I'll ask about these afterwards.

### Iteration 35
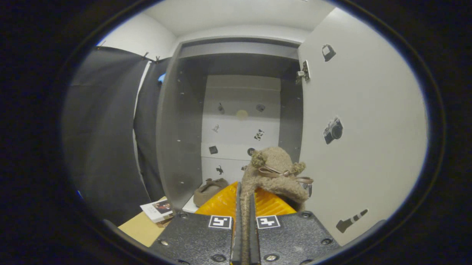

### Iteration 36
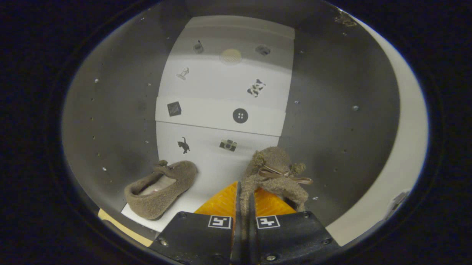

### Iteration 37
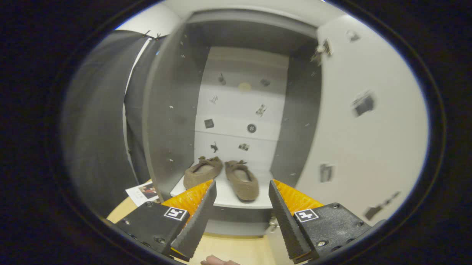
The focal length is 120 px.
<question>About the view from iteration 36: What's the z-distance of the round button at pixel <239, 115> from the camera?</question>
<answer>About 31.1 centimetres</answer>
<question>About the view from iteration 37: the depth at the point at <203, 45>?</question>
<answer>About 33.9 centimetres</answer>
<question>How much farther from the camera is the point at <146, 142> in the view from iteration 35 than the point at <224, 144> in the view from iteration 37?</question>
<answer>23.8 centimetres</answer>
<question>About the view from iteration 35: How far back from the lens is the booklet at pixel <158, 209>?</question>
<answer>About 44.5 centimetres</answer>
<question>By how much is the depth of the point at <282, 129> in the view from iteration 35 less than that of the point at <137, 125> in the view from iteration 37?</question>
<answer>20.0 centimetres</answer>
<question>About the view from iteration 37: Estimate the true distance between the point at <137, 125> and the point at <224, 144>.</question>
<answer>About 67.8 centimetres</answer>
